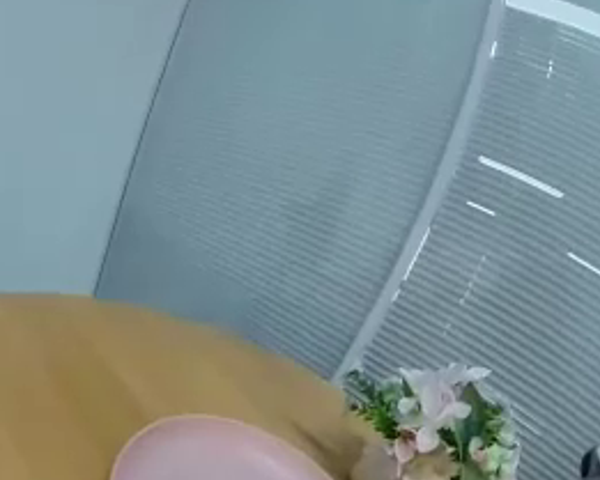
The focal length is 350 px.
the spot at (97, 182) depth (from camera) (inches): 49.2
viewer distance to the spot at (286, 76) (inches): 44.5
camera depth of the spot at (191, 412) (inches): 14.3
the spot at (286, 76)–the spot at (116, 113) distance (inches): 25.9
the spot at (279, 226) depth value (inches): 42.0
